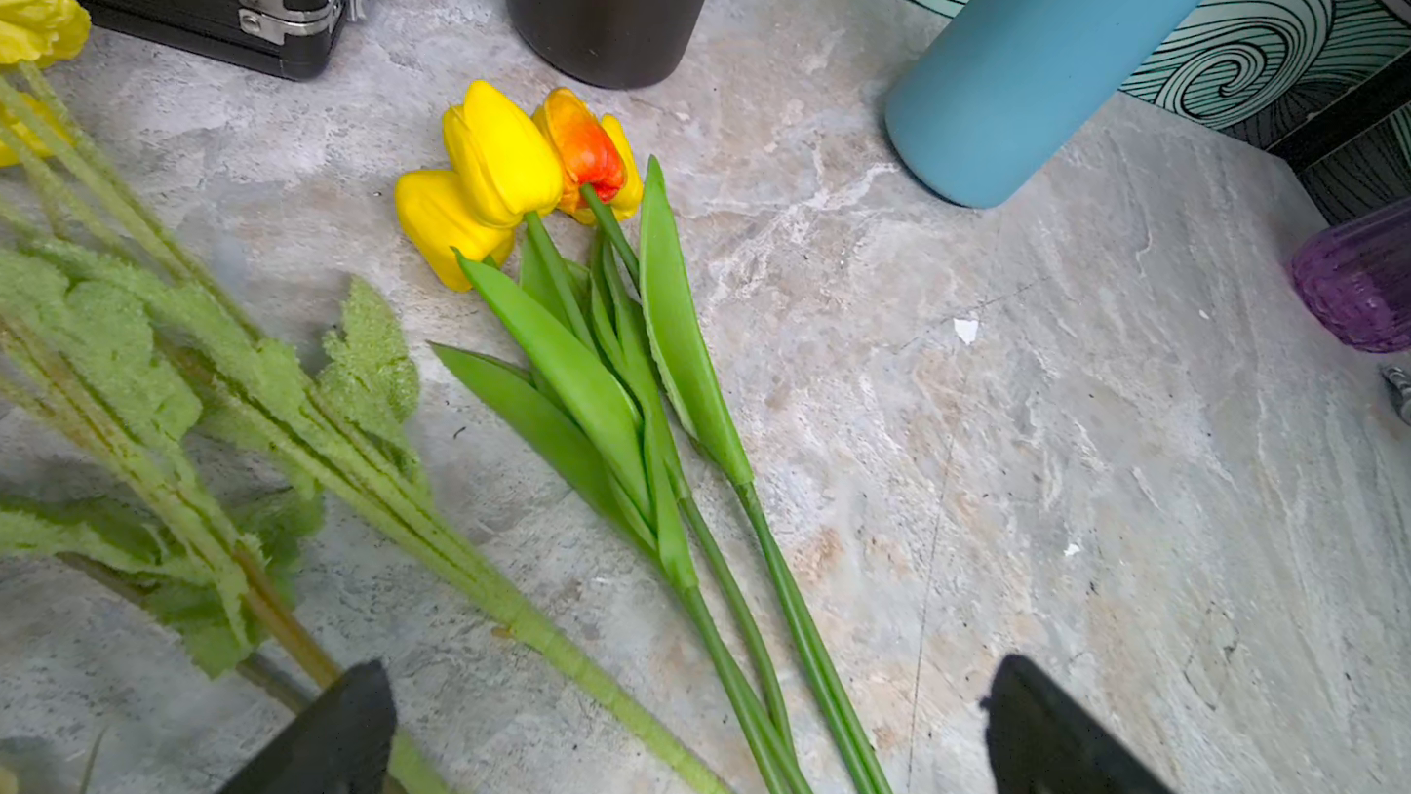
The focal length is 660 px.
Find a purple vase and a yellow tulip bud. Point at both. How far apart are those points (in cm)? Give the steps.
Purple vase: at (1406, 268), depth ~ 51.0 cm
Yellow tulip bud: at (502, 155), depth ~ 22.0 cm
Difference across the image ~ 62.2 cm
Depth difference = 51.0 - 22.0 = 29.0 cm
Straight-line distance = sqrt(difference across the image**2 + depth difference**2) = sqrt(62.2**2 + 29.0**2) = 68.6 cm
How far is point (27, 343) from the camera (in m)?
0.165
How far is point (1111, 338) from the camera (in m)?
0.418
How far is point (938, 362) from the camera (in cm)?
34.5
